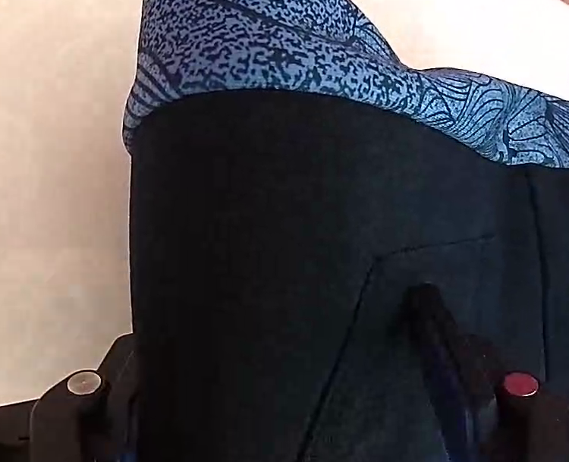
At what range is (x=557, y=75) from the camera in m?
0.375

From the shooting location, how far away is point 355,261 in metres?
0.112

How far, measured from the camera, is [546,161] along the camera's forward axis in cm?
16.4

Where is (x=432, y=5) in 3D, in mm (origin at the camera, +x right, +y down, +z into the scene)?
(107, -160, 301)

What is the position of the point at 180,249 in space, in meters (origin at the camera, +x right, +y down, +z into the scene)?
(-0.022, 0.004, 0.101)

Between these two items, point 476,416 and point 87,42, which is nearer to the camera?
point 476,416

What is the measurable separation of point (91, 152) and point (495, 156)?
0.170 meters

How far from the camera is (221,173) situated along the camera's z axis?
0.102m

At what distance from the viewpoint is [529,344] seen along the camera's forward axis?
15.2 cm

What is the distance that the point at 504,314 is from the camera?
5.77 inches

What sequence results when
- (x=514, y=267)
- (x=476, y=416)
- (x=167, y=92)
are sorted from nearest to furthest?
(x=476, y=416)
(x=167, y=92)
(x=514, y=267)

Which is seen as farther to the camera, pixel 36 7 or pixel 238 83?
pixel 36 7

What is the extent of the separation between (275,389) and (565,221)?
0.133m

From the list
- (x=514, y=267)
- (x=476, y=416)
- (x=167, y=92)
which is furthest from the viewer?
(x=514, y=267)

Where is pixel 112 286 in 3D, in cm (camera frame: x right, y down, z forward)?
(-7.8, 2.7, 20.6)

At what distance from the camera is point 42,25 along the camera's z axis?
0.618 ft

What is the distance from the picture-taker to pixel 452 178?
0.437 ft

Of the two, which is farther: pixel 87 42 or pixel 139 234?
pixel 87 42

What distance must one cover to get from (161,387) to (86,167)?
0.452ft

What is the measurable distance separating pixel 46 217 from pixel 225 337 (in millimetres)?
136

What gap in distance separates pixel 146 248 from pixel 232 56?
0.049 metres

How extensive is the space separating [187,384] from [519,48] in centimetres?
38.2

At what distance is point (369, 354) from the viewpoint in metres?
0.115
